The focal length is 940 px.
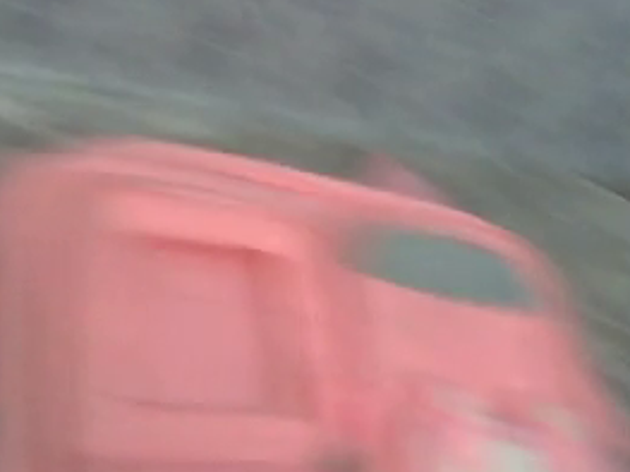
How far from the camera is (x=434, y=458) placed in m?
0.372

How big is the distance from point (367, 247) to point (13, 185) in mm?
162

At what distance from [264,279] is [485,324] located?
0.379 ft

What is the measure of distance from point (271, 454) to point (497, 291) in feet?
0.564

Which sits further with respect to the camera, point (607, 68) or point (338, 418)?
point (607, 68)

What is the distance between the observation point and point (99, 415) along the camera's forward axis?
1.025 feet

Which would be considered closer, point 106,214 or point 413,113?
point 106,214

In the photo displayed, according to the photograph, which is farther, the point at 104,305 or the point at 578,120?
the point at 578,120

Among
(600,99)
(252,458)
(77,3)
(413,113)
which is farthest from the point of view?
(600,99)

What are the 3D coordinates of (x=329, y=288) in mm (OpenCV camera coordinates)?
(6, 23, 405)

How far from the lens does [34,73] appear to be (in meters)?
0.577

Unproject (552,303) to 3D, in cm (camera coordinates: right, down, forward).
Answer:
(12.0, 3.5, 48.5)

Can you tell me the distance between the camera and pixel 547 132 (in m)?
0.773

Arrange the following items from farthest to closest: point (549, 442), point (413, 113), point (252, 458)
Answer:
point (413, 113) > point (549, 442) > point (252, 458)

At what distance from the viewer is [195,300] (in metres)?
0.369

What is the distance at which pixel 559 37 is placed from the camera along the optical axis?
2.272ft

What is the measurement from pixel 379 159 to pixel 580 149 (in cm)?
21.5

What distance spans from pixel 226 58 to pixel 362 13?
0.092 meters

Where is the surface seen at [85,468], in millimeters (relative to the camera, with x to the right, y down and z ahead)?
(-75, 76, 297)

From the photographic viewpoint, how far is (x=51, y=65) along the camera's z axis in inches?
22.92

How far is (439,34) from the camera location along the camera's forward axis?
2.156ft

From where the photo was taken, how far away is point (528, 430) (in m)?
0.411

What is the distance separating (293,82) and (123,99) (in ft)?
0.396
